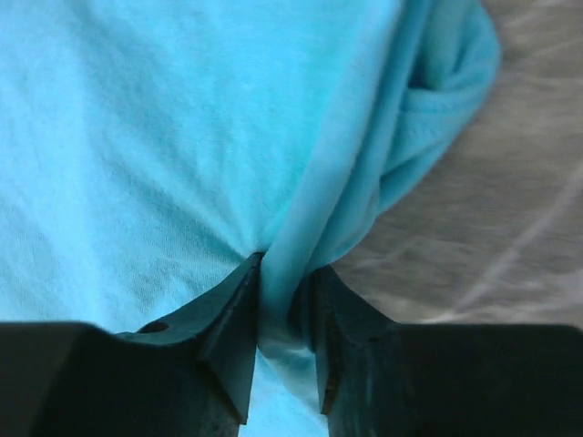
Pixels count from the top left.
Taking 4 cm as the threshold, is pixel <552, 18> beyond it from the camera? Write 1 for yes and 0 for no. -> 1
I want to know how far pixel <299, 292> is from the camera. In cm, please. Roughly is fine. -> I'd say 13 cm.
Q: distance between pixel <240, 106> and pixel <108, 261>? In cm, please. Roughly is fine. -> The distance is about 10 cm.
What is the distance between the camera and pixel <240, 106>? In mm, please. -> I'd say 122 mm.
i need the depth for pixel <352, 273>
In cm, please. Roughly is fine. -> Maybe 15 cm.
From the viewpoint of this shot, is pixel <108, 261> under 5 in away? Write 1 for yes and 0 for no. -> 0
